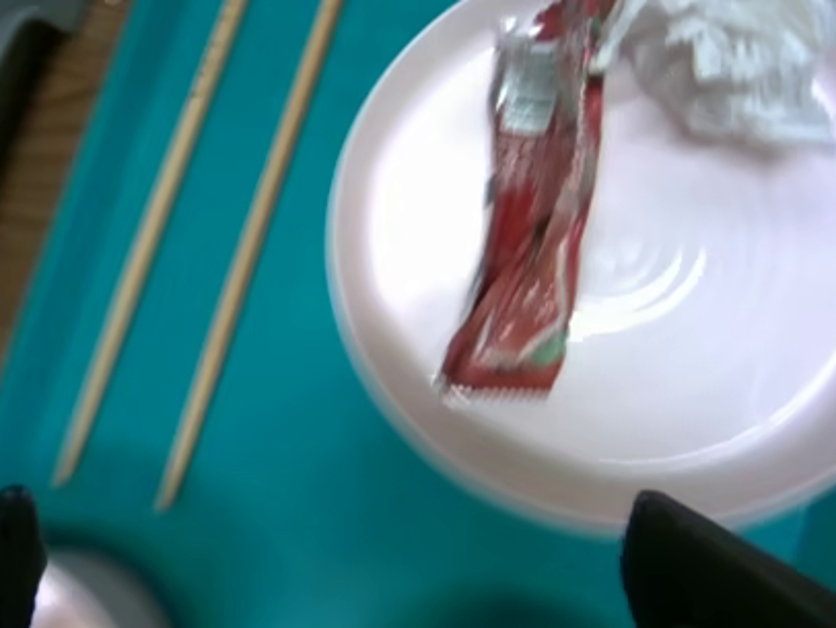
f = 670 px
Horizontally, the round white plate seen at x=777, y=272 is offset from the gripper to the right.
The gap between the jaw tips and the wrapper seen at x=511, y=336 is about 5.5 inches.
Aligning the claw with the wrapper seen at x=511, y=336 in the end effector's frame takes 2.3 inches right and 1.4 inches down.
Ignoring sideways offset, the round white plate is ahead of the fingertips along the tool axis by 4.7 inches.
